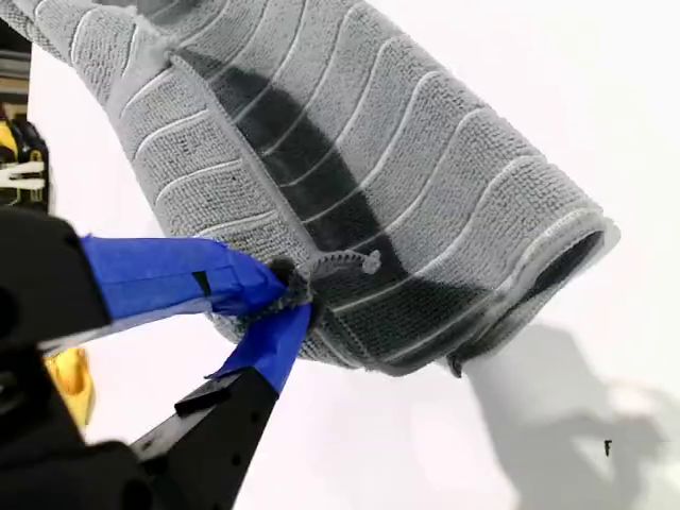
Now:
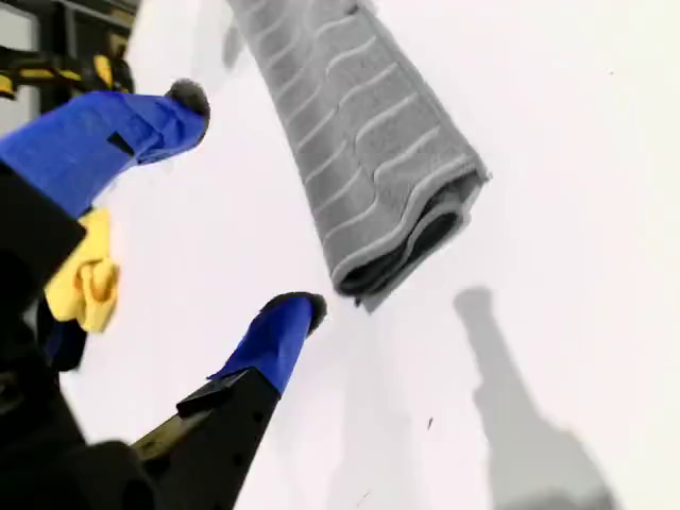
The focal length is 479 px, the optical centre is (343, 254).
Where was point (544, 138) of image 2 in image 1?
[662, 15]
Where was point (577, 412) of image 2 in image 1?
out of view
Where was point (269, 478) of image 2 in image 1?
out of view
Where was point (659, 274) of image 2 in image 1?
out of view
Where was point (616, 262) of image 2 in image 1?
out of view
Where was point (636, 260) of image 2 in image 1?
out of view
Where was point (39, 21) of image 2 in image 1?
out of view
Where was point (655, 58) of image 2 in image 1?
out of view
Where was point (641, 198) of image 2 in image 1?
out of view
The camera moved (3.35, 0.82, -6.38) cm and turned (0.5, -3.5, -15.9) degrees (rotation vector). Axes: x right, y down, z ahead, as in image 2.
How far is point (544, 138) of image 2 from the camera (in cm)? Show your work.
In image 1: (662, 15)
Lens distortion: small
With the camera's turn undone = (662, 15) rotated by (-0.5, 3.5, 15.9) degrees = (761, 114)
Shift in x = 761 - 544 = 217 px
Pixels from centre = 761 - 343 = 418 px
Depth = (focal length × move right - pixels from centre × move ahead) / shift = (479 × 3.35 - 418 × (-6.38)) / 217 = (1604.65 - (-2666.84)) / 217 = 4271.49 / 217 = 19.7 cm
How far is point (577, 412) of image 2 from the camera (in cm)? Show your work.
In image 1: out of view, so can't triangulate
Depth by eye ≈ 17.6 cm
